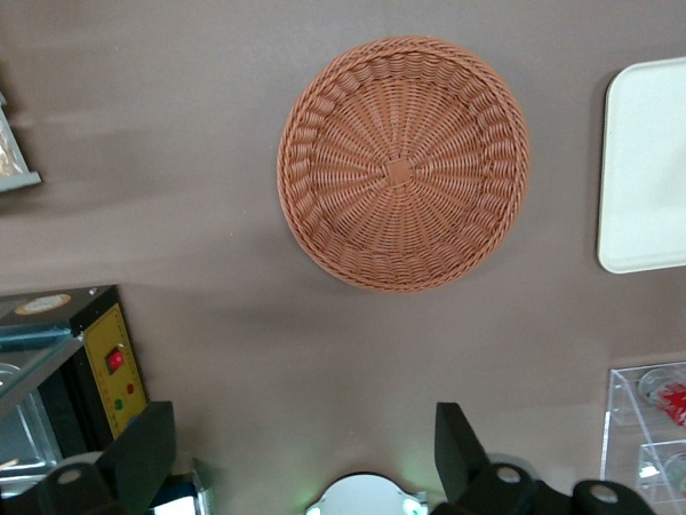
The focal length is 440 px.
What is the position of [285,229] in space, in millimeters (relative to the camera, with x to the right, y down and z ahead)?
(-76, -37, 588)

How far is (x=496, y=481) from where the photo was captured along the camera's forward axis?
101mm

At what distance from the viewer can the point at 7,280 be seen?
0.601 metres

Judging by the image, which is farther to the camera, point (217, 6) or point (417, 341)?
point (417, 341)

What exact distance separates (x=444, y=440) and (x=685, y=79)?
624 mm

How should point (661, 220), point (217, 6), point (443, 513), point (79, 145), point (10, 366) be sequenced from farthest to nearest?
point (661, 220) → point (79, 145) → point (217, 6) → point (10, 366) → point (443, 513)

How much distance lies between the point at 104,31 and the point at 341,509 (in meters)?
0.711

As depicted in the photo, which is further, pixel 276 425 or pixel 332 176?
pixel 276 425

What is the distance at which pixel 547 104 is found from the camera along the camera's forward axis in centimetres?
54.9

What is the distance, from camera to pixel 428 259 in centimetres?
57.8

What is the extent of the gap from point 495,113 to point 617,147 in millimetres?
183

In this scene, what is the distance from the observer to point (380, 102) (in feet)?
1.750

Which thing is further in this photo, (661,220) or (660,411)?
(660,411)

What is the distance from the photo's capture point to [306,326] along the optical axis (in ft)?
2.066

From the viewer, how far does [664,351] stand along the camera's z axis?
65.3cm

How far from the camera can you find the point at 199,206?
57.8cm

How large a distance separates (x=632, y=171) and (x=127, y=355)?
71.9 centimetres

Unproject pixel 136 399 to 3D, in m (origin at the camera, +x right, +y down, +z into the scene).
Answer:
(-0.295, 0.203, 0.625)

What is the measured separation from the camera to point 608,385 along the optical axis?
668 mm

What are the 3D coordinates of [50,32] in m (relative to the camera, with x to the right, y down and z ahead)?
(-0.339, -0.261, 0.517)

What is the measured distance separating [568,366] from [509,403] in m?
0.103

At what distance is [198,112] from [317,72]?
0.153 meters

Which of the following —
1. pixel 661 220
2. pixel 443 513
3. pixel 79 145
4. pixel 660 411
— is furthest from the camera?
pixel 660 411
